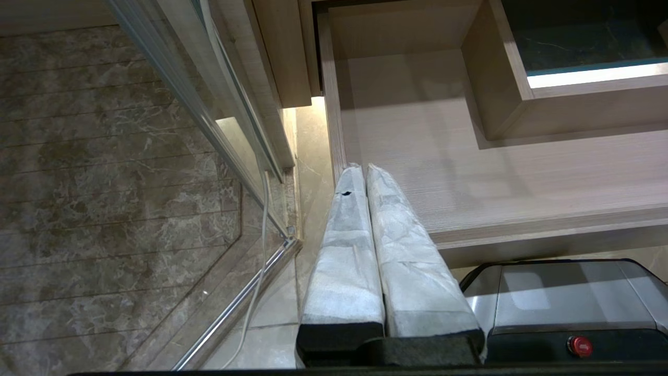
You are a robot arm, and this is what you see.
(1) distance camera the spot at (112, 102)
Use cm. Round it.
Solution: 89 cm
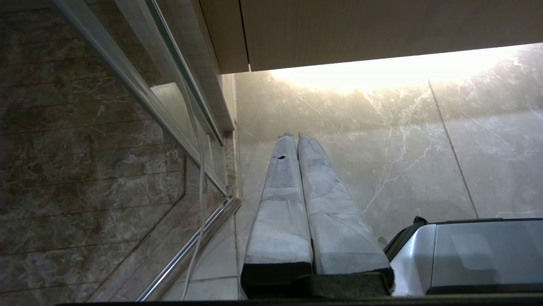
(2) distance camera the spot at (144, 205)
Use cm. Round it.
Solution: 66 cm
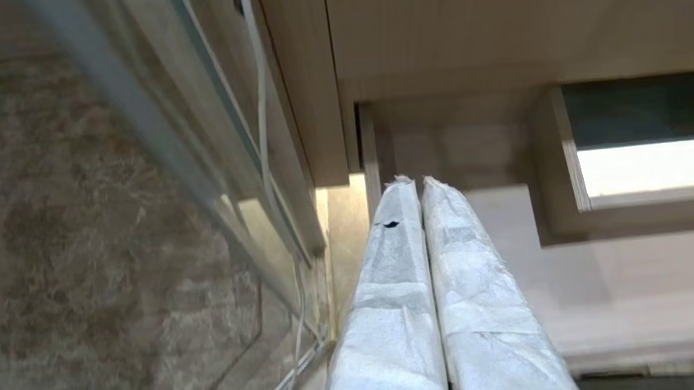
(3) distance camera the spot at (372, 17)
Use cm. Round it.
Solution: 53 cm
